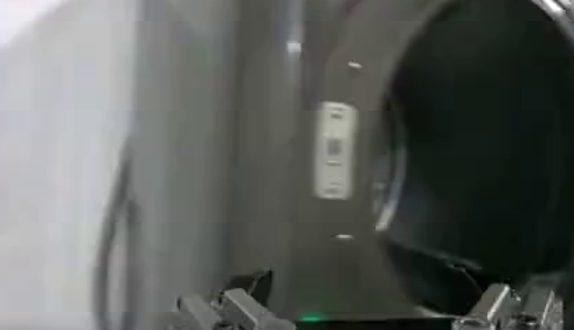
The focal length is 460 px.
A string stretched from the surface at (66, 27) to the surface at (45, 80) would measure 104 mm.
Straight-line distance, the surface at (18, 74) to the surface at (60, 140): 130 mm.
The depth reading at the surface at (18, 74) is 874 mm.
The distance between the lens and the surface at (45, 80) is 893 mm.
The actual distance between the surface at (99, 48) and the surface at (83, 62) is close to 40 mm.
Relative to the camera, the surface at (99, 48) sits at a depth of 915 mm.
